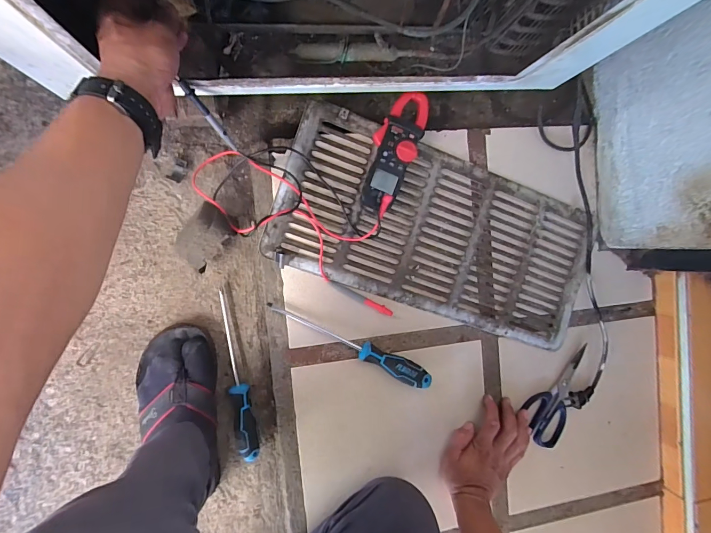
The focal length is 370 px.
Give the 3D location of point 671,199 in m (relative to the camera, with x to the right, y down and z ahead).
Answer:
(0.423, -0.090, 0.497)

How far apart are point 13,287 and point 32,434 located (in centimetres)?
45.3

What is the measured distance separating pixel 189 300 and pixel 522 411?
0.534m

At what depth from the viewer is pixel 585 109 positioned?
608 millimetres

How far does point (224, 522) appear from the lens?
572mm

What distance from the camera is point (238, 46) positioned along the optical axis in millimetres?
521

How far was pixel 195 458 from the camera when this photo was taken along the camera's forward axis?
432mm

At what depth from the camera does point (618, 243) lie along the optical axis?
0.585 metres

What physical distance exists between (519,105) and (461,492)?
24.41 inches

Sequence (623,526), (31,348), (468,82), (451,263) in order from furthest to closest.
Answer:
1. (623,526)
2. (451,263)
3. (468,82)
4. (31,348)

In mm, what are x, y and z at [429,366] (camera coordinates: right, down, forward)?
(114, 155, 570)

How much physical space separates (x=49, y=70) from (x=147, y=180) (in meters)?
0.167

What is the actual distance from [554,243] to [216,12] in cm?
57.2

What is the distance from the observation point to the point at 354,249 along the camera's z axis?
0.533m

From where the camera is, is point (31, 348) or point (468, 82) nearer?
point (31, 348)

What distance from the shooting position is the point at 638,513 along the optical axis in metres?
0.695

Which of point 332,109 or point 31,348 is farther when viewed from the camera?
point 332,109

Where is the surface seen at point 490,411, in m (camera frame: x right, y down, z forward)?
(0.205, 0.221, 0.563)

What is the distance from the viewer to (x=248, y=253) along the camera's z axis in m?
0.542

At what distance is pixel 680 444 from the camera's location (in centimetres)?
62.0

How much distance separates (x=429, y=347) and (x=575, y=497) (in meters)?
0.378

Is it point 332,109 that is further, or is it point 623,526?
point 623,526

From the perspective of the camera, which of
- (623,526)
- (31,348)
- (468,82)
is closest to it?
(31,348)
